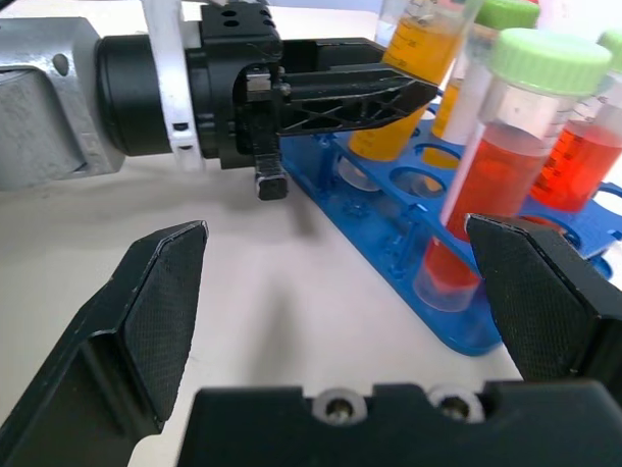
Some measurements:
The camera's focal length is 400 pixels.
[request] What distance separates the spot at (442, 347) from the camera? Use centimeters.
[reply] 17.8 centimetres from the camera.
[request] Depth estimate for the spot at (385, 18), please. Use centimeters.
[reply] About 24.5 centimetres from the camera.
[request] What's the 3D distance the spot at (334, 361) to the spot at (555, 9)? Use centimeters.
[reply] Around 64.8 centimetres, point to point.
[request] How far is the spot at (555, 9) from where the picture was taken? Use centimeters.
[reply] Depth: 57.3 centimetres.
[request] What's the depth of the spot at (334, 361) in this frame? Use centimeters.
[reply] That's 16.3 centimetres.
[request] How far away from the viewer does the spot at (535, 227) sit? Use centimeters.
[reply] It's roughly 8.2 centimetres from the lens.
[request] Let me check the distance from the spot at (385, 18) to the spot at (56, 173). Use centimeters.
[reply] Straight line: 20.3 centimetres.
[request] Identify whichever of the spot at (306, 309) and the spot at (56, 173) lies farther from the camera.
[reply] I think the spot at (306, 309).
